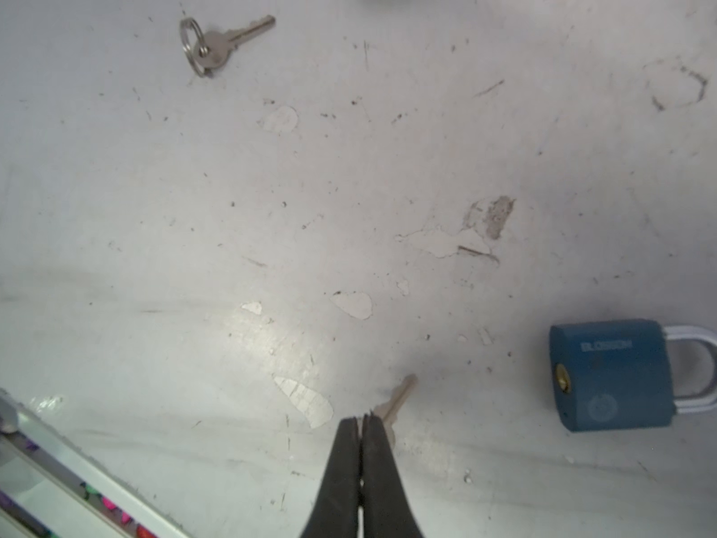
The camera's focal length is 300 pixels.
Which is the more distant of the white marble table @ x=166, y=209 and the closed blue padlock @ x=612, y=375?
the white marble table
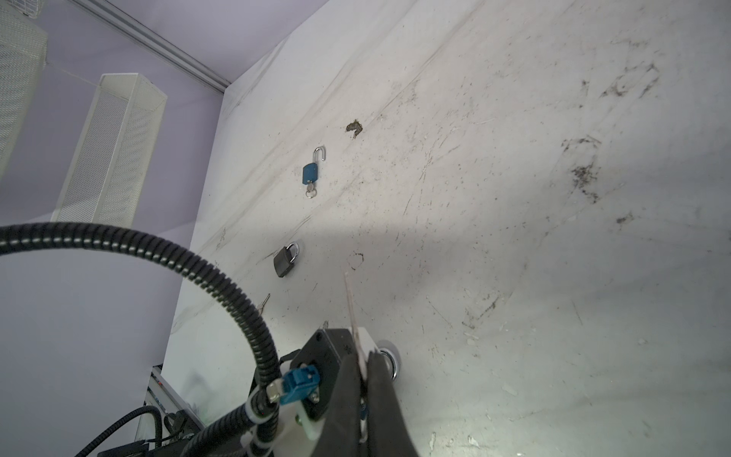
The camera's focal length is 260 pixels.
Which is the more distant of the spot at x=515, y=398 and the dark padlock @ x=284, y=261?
the dark padlock @ x=284, y=261
